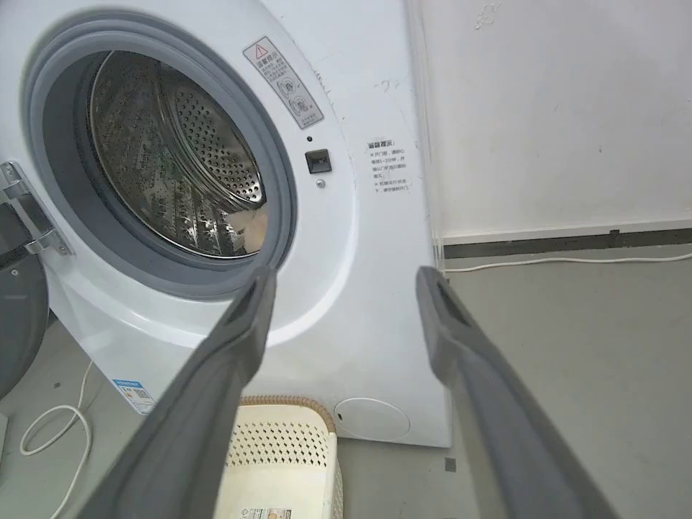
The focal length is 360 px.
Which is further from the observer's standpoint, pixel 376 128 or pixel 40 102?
pixel 40 102

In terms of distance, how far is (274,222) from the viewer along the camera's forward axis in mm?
383

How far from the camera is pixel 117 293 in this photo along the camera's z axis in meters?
0.525

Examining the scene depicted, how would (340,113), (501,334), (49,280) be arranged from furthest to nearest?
(501,334), (49,280), (340,113)

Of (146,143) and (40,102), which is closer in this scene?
(40,102)

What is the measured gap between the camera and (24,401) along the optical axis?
867 mm

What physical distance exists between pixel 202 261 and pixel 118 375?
0.980ft

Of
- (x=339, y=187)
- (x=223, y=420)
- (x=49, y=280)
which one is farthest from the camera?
(x=49, y=280)

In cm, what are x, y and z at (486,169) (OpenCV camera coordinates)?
(32.5, -20.9, 82.3)

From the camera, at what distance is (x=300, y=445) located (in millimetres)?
558

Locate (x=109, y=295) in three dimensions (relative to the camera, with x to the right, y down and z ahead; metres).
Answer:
(-0.367, 0.055, 0.530)

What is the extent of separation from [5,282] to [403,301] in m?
0.515

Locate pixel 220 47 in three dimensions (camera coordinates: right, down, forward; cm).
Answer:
(-11.0, -18.5, 29.7)

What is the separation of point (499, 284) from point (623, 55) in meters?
0.511

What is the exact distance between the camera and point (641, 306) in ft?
2.318

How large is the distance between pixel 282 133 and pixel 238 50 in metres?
0.077

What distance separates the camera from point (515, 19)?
649mm

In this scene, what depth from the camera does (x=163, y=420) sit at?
0.062 m

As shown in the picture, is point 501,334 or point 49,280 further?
point 501,334

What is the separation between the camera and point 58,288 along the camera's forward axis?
520 mm

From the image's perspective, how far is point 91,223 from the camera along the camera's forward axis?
0.468m

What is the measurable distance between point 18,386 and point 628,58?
1647 mm

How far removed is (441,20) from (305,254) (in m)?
0.576
